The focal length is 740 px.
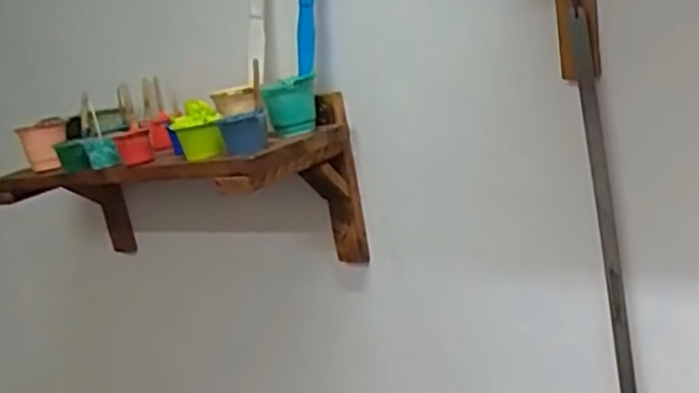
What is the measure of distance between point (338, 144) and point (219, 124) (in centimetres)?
18.7

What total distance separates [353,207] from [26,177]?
0.610 metres

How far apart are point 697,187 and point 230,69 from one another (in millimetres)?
966

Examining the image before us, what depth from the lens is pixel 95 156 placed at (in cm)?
110.4

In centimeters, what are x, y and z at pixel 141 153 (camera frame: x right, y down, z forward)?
(-30.7, -6.3, 109.7)

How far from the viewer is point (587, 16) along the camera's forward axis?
79.9 centimetres

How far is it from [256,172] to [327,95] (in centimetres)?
19.5

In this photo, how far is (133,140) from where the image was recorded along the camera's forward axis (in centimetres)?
108.2

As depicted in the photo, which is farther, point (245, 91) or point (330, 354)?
point (330, 354)

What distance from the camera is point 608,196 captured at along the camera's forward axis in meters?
0.827

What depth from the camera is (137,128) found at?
3.515ft

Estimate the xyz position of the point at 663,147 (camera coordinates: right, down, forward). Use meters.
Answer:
(0.332, -0.052, 0.786)

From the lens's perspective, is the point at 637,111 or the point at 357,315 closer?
the point at 637,111

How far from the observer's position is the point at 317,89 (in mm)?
1071

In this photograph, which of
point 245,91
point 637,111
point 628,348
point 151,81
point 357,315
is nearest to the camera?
point 637,111

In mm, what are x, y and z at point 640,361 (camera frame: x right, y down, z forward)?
(340, 193, 867)

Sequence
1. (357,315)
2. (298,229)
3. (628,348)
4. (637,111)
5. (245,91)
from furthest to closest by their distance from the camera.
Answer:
(298,229) → (357,315) → (245,91) → (628,348) → (637,111)

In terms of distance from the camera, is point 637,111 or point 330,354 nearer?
point 637,111

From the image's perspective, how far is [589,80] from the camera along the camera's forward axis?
0.807 meters

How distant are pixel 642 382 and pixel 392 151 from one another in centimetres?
46.3

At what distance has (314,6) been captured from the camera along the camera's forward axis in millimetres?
1010

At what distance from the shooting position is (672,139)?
78.2cm

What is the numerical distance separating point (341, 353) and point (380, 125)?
0.596 m
